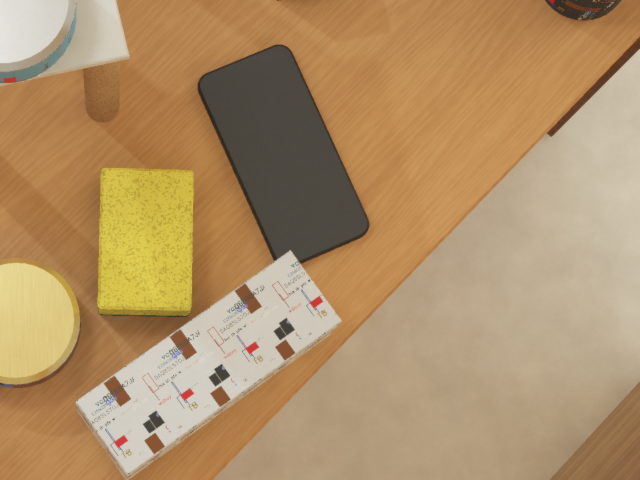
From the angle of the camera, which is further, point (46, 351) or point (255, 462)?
point (255, 462)

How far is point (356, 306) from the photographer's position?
1363mm

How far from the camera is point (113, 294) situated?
131.0 cm

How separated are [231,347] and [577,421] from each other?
40.76 inches

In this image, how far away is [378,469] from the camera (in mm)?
2196

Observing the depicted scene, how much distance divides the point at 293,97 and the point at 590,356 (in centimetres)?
95.7

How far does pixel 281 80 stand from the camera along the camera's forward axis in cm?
137.6

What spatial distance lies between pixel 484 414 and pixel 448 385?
5.2cm

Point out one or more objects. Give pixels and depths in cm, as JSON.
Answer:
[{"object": "phone", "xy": [283, 155], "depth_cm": 136.7}, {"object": "sponge", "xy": [145, 242], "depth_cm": 131.8}]

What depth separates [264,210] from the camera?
1359 mm

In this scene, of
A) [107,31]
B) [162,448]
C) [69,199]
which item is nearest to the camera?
[107,31]

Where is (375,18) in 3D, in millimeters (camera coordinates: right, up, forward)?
(40, 158, 1399)

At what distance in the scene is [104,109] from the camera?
132.7 cm

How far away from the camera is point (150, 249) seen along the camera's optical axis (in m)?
1.32

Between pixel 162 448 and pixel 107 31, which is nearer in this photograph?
pixel 107 31

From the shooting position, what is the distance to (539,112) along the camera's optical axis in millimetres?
1400

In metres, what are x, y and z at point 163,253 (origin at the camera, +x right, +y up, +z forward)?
(-0.105, -0.009, 1.318)

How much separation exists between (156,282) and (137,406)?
0.330 feet
